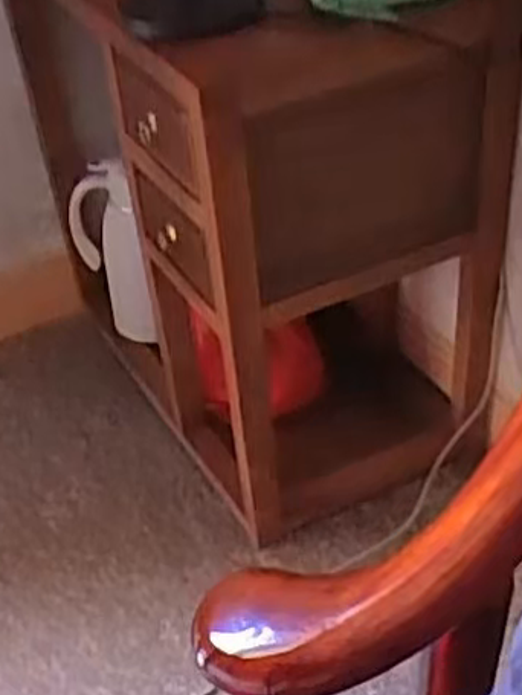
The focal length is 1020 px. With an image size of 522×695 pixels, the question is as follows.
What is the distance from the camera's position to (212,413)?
1482 millimetres

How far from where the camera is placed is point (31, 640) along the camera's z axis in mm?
1286

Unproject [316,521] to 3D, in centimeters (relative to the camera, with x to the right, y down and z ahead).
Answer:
(7.6, 23.7, 136.7)

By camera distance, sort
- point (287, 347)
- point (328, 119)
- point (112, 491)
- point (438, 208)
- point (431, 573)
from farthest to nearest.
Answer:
1. point (112, 491)
2. point (287, 347)
3. point (438, 208)
4. point (328, 119)
5. point (431, 573)

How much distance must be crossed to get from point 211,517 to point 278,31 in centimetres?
70.3

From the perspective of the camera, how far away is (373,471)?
1402 mm

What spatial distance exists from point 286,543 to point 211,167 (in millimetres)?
564

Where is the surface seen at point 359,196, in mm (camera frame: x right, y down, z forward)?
(101, -152, 1076)

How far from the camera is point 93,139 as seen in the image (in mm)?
1588

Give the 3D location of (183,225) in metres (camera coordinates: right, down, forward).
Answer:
(-0.085, -0.131, 1.154)

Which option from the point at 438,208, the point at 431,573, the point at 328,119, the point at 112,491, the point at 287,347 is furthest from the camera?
the point at 112,491

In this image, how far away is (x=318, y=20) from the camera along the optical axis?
97.8cm

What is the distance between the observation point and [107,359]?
5.565ft

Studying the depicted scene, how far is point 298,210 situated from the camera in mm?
1058

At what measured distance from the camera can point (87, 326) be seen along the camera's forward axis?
175.8cm

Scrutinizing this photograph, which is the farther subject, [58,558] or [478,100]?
[58,558]

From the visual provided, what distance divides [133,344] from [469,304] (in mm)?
635

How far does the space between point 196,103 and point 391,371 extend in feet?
1.89

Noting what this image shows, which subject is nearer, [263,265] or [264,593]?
[264,593]

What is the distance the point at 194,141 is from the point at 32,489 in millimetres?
686

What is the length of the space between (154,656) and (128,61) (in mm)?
690

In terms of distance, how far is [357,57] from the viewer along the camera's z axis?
0.99 m

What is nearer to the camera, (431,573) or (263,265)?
(431,573)
